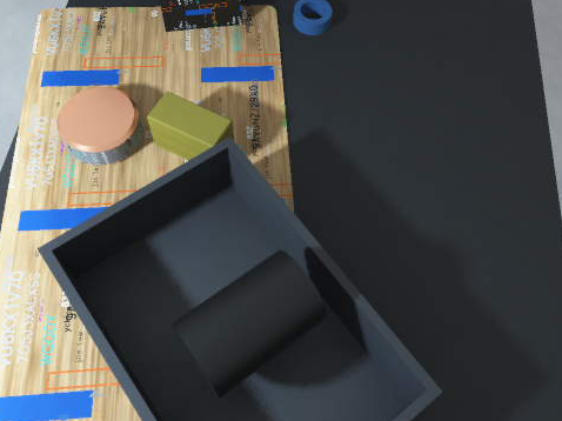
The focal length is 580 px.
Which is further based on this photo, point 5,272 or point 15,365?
point 5,272

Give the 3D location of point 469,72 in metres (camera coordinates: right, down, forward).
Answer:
(0.237, -0.174, 0.712)

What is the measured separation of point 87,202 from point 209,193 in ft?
0.418

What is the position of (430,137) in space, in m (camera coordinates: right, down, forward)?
(0.175, -0.086, 0.667)

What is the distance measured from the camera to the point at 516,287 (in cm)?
58.7

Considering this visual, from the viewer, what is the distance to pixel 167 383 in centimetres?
53.1

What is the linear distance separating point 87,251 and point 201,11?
329mm

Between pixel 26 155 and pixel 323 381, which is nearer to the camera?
pixel 323 381

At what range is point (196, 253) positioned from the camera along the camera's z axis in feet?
1.927

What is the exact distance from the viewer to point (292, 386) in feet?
1.747

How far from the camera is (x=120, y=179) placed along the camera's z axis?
24.64 inches

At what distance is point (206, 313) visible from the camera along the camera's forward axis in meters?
0.457

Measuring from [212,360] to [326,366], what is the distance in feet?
0.466

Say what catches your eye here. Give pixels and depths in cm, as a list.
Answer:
- block [187,126]: 59.4 cm
- can [100,126]: 61.3 cm

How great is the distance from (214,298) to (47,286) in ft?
0.654

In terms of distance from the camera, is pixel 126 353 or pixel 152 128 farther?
pixel 152 128

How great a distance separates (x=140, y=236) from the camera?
58.9cm

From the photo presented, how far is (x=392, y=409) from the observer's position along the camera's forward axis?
52.5 centimetres
